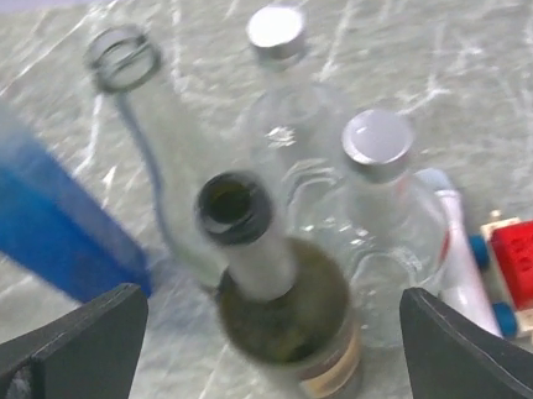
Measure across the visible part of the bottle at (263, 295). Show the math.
Physical span ≈ 6.7 cm
Edge pixels: (217, 307), (342, 275)
Apparent span = √((342 - 217)² + (307 - 275)²) = 129 px
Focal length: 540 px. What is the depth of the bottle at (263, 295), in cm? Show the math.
Depth = focal length × physical span / apparent span = 540 × 6.7 / 129 = 28.0 cm
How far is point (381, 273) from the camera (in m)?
0.342
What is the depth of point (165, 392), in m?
0.467
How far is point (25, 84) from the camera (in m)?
0.671
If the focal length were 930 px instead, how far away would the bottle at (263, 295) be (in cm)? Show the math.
Depth = focal length × physical span / apparent span = 930 × 6.7 / 129 = 48.3 cm
